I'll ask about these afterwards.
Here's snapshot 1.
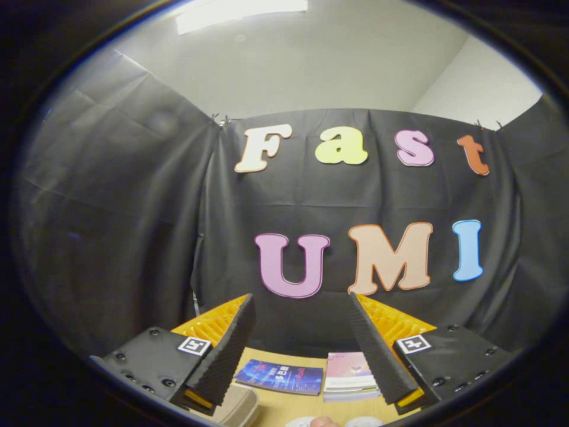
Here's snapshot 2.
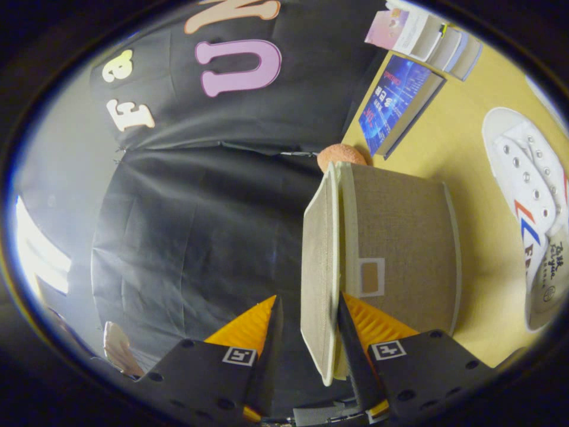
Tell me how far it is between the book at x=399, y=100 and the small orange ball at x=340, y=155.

Roughly 247 mm in a straight line.

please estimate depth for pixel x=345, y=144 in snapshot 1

Roughly 890 mm from the viewpoint.

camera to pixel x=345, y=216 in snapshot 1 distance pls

I'd say 787 mm.

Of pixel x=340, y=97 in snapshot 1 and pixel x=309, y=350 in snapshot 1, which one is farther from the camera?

Farther: pixel x=340, y=97 in snapshot 1

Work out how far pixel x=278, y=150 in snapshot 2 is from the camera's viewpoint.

It's 943 mm away.

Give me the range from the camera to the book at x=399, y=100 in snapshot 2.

It's roughly 266 mm from the lens.

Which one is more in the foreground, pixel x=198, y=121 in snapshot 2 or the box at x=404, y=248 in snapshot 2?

The box at x=404, y=248 in snapshot 2, by the look of it.

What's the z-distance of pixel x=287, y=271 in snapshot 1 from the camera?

Depth: 804 mm.

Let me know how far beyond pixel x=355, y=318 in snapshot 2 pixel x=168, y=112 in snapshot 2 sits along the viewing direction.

598 mm farther.

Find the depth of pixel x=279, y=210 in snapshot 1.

About 894 mm.

